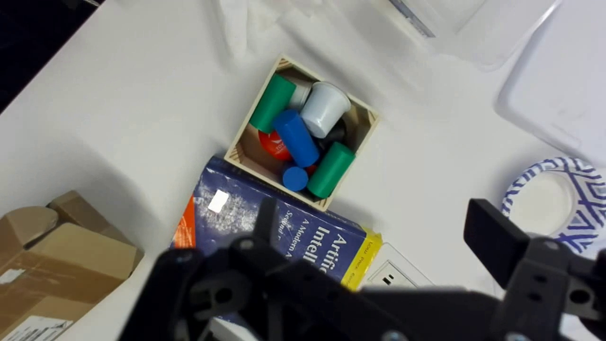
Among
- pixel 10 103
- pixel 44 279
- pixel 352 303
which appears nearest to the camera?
pixel 352 303

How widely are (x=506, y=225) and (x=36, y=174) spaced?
0.501m

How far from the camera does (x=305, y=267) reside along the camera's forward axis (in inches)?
3.78

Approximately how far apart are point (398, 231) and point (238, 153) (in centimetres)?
24.8

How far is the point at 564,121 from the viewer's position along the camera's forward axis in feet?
1.544

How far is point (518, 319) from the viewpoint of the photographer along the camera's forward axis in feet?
0.245

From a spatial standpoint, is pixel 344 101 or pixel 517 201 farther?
pixel 517 201

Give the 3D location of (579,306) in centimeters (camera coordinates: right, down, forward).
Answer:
(9.0, 4.4, 11.4)

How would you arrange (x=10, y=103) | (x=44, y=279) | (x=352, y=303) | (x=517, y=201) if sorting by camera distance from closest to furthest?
(x=352, y=303) → (x=44, y=279) → (x=10, y=103) → (x=517, y=201)

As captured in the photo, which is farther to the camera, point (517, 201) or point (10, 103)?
point (517, 201)

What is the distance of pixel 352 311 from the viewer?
0.077 metres

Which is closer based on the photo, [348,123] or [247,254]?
[247,254]

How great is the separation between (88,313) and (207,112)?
1.069 feet

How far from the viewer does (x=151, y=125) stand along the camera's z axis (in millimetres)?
424

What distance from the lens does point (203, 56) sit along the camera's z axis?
41.1 cm

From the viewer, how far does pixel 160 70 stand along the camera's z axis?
0.410 meters

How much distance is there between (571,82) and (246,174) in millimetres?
440

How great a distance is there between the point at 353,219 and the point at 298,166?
0.406 feet

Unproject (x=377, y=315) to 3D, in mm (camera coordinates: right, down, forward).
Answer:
(15, 31, 76)

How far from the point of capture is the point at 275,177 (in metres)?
0.419

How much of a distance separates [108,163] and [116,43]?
0.467ft

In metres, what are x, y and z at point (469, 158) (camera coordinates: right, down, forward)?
(0.222, -0.019, 0.473)

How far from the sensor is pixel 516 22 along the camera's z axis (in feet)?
1.406
